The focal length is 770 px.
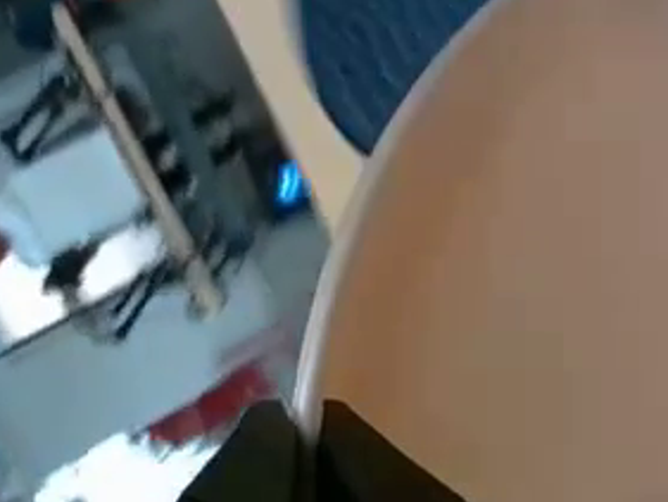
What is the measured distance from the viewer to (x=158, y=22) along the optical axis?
3.12m

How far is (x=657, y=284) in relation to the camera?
130mm

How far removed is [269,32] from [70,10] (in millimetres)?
2026

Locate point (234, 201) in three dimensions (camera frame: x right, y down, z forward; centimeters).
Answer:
(-42.4, -20.6, 321.3)

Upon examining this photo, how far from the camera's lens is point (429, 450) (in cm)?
11.9

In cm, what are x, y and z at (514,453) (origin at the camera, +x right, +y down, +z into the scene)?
(2.8, 3.2, 12.3)

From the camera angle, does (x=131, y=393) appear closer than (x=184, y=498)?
No

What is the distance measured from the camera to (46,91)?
3.13 metres

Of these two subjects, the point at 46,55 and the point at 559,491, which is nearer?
the point at 559,491

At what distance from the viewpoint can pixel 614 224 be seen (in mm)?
129

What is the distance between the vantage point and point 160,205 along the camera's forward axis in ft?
9.26

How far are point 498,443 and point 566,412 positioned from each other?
0.01 meters

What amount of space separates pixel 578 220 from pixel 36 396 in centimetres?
373.7

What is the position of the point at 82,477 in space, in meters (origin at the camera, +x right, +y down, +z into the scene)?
(-1.249, 1.119, 3.620)

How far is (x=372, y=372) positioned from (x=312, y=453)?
2.8 cm

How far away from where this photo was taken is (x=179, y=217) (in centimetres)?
284.3

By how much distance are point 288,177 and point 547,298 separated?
8.384 feet

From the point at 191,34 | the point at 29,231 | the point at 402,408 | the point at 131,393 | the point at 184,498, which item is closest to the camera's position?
the point at 184,498

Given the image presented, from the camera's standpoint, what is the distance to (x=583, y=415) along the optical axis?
0.13m

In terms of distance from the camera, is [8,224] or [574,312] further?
[8,224]

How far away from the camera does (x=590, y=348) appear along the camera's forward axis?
0.418 ft

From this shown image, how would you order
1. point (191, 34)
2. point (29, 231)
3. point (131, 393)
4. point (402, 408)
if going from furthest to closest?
point (131, 393) → point (191, 34) → point (29, 231) → point (402, 408)

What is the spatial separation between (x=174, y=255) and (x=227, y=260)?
0.27 m
